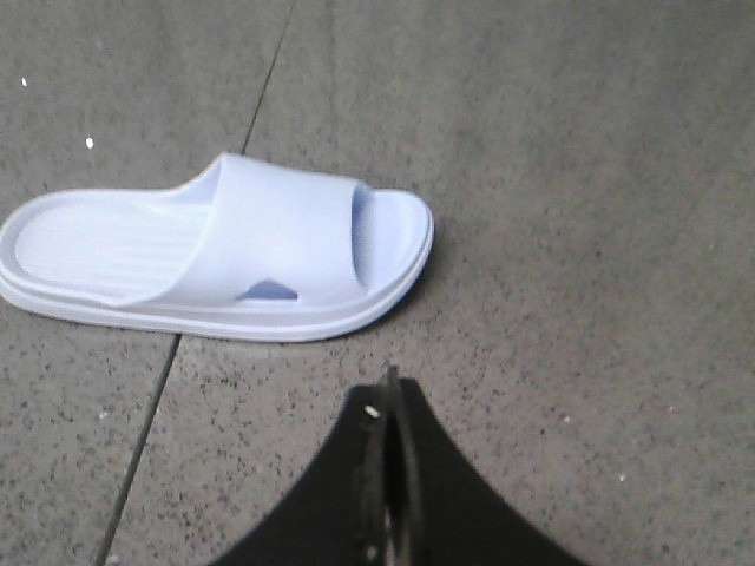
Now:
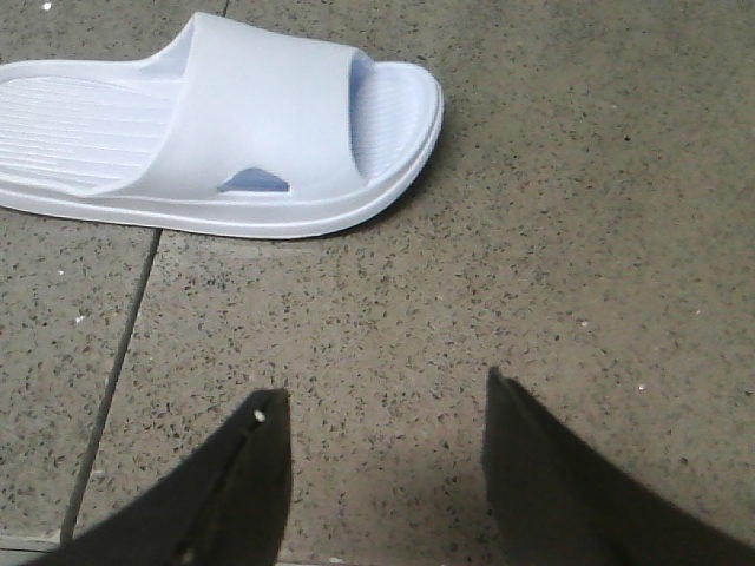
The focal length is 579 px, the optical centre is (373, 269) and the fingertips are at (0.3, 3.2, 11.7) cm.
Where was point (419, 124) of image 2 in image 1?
[413, 242]
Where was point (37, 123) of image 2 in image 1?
[78, 243]
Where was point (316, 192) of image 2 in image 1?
[322, 301]
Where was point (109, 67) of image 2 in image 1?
[143, 196]
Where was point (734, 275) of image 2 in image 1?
[701, 374]
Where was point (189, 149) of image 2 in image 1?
[213, 264]
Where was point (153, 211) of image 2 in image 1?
[176, 318]
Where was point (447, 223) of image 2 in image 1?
[439, 327]
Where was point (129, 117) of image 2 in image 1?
[159, 237]
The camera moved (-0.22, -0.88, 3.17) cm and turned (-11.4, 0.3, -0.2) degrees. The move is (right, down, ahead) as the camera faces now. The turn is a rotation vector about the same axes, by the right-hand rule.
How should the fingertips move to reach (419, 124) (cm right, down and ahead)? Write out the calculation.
Match in image 1: (413, 242)
Lens distortion: small
Without the rotation = (413, 242) rotated by (11.4, -0.3, 0.2) degrees = (411, 124)
Parallax in x = 411 - 419 = -8 px, too small to triangulate
Depth ~ 27.9 cm
Right of the camera = (x - centre x) * depth / focal length = (419 - 373) * 27.9 / 579 = 2.2 cm
Down from the camera = (y - centre y) * depth / focal length = (124 - 269) * 27.9 / 579 = -7.0 cm
From the fingertips = (right, down, depth) - fingertips = (2.2, -7.0, 27.9) - (0.3, 3.2, 11.7) = (1.9, -10.2, 16.2) cm
If I closed now, would that point be between the fingertips? no
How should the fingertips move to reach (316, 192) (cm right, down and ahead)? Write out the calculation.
Match in image 1: (322, 301)
Lens distortion: small
Without the rotation = (322, 301) rotated by (11.4, -0.3, 0.2) degrees = (319, 185)
Parallax in y = 185 - 192 = -7 px, too small to triangulate
Depth ~ 26.1 cm
Right of the camera = (x - centre x) * depth / focal length = (316 - 373) * 26.1 / 579 = -2.6 cm
Down from the camera = (y - centre y) * depth / focal length = (192 - 269) * 26.1 / 579 = -3.5 cm
From the fingertips = (right, down, depth) - fingertips = (-2.6, -3.5, 26.1) - (0.3, 3.2, 11.7) = (-2.9, -6.7, 14.4) cm
If I closed now, would that point be between the fingertips? no
